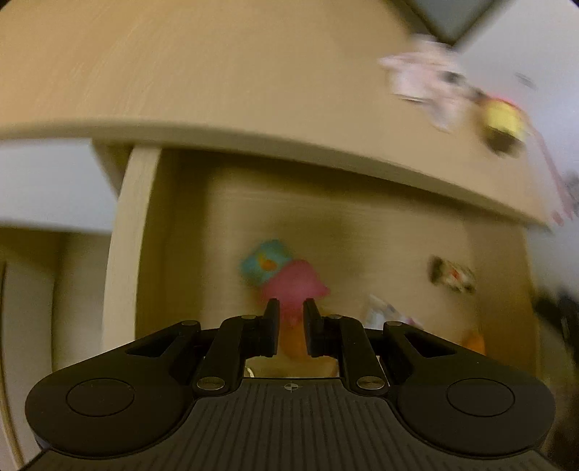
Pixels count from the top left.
Compute the depth of pixel [359, 347] in camera coordinates. Measure in millimeters. Roughly is fine. Just the number. 79
Of pixel [366, 138] and pixel [369, 313], which sits deeper in the scene? pixel [369, 313]
Is it the case that pixel [79, 96] is closer to the camera than pixel [487, 309]? yes
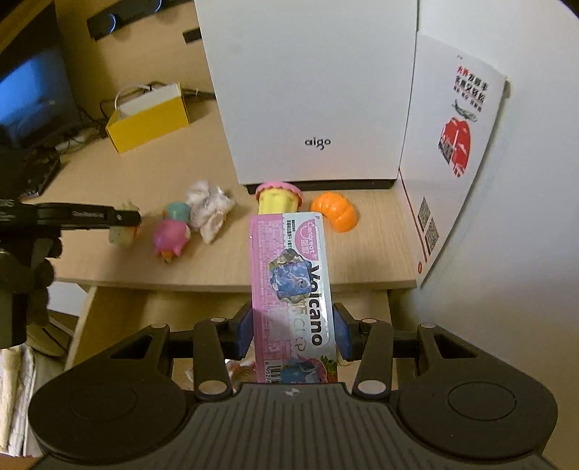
Compute the depth of pixel [452, 218] in camera coordinates. Measure in millimeters. Roughly is fine. Just the number. 201
Of pixel [421, 431] and pixel [206, 67], which sits deeper in the scene? pixel [206, 67]
Is it the case that pixel [239, 240] is closer to the camera than pixel [149, 91]? yes
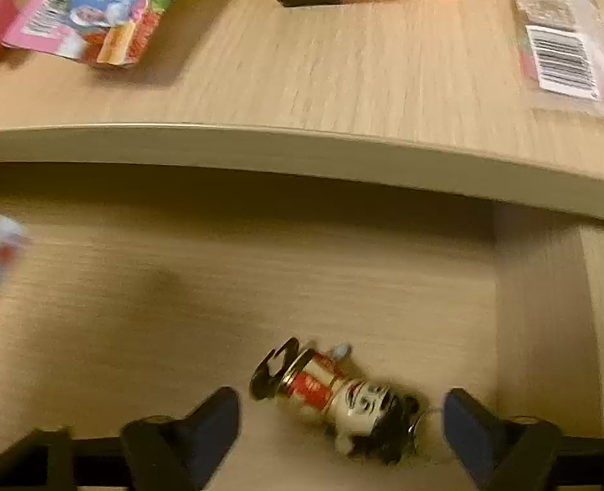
Compute the depth of pixel [27, 17] in camera coordinates. Measure in millimeters. Roughly is fine. Just the number. 131
Of pixel [256, 239] and pixel [577, 223], which sits deeper in the scene? pixel [256, 239]
Is it the case that pixel [6, 27] is closer to the camera than pixel [269, 473]? yes
